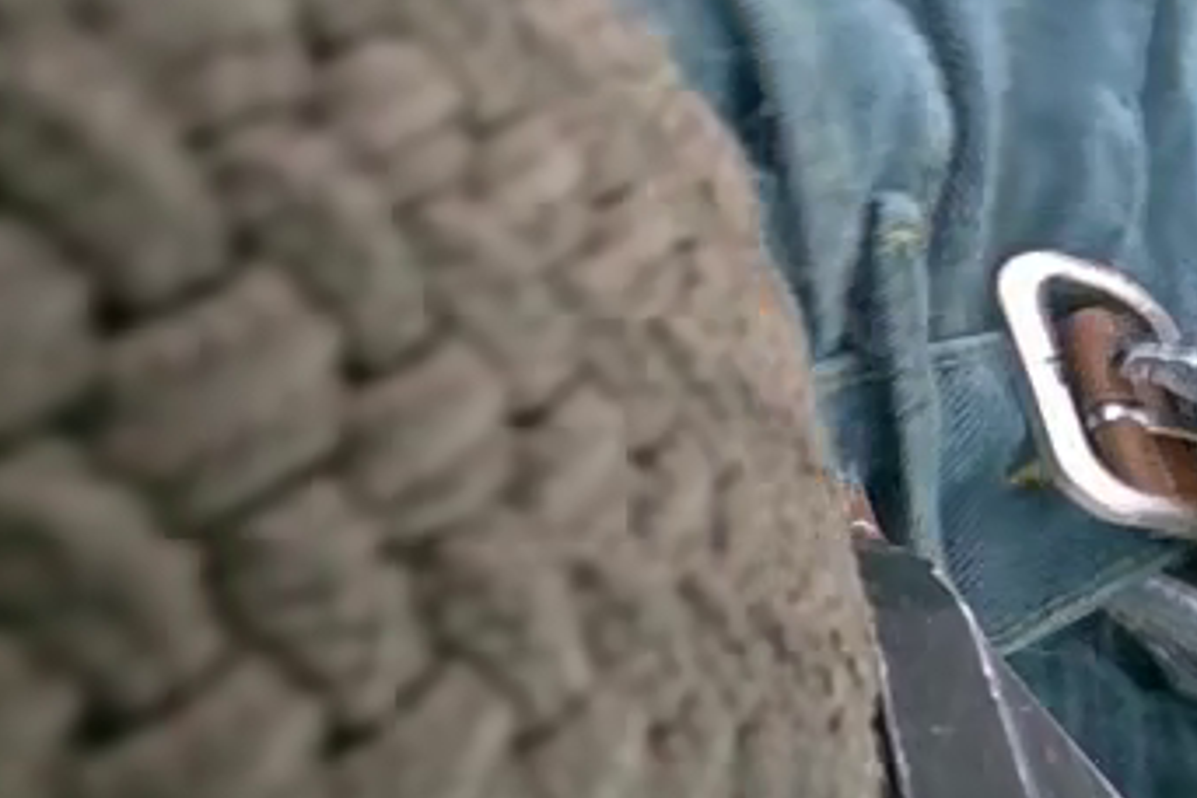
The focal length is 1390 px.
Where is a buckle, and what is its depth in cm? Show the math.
Location: (1132, 463)
Opposite edges: (1036, 254), (1184, 540)
Size in the image = √((1184 - 1036)² + (540 - 254)²) = 322 px
Physical size ≈ 4.5 cm
Depth = focal length × physical size / size in the image = 1390 × 4.5 / 322 = 19.4 cm
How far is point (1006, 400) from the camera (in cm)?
17.0
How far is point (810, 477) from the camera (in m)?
0.07
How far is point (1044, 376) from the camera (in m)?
0.17
